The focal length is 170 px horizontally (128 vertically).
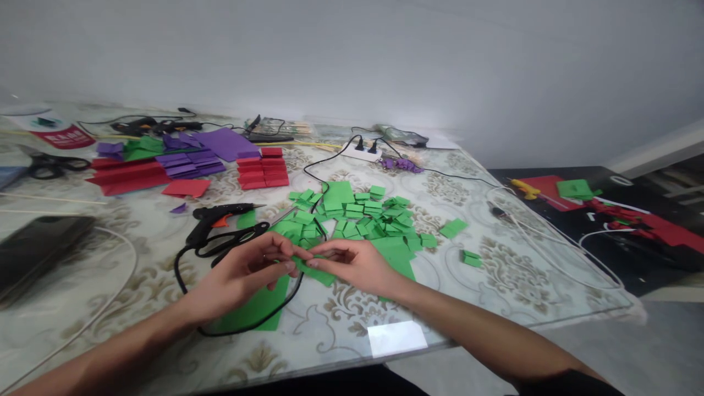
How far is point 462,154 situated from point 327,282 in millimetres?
781

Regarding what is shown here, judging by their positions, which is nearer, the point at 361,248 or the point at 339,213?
the point at 361,248

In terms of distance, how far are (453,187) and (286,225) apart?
0.509 metres

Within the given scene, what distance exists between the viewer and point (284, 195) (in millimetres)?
414

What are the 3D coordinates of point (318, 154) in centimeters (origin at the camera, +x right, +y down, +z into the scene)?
(-8.2, -18.3, 56.2)

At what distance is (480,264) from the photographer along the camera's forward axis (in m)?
0.364

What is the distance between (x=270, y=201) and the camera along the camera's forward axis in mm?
397

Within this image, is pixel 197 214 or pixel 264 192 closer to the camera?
pixel 197 214

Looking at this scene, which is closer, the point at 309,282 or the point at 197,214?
the point at 309,282

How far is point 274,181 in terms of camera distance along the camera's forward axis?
1.383 ft

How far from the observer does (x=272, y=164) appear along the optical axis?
44.8 centimetres

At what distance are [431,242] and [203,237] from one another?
43.8 centimetres

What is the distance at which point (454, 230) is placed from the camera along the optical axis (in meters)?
0.417

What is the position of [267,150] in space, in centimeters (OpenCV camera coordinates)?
(-20.7, -16.6, 47.2)

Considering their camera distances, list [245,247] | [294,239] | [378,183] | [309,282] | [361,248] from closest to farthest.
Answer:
1. [245,247]
2. [361,248]
3. [309,282]
4. [294,239]
5. [378,183]

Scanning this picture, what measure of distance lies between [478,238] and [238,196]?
22.53 inches

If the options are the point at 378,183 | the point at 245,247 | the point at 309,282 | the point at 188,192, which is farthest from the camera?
the point at 378,183

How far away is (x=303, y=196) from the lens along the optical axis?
403 mm

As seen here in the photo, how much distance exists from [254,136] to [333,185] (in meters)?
0.346

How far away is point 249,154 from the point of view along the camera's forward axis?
1.475ft

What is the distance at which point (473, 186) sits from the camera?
1.844 ft

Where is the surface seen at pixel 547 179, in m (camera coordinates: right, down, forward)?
(0.918, -0.104, 0.789)

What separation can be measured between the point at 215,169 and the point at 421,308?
1.769 feet
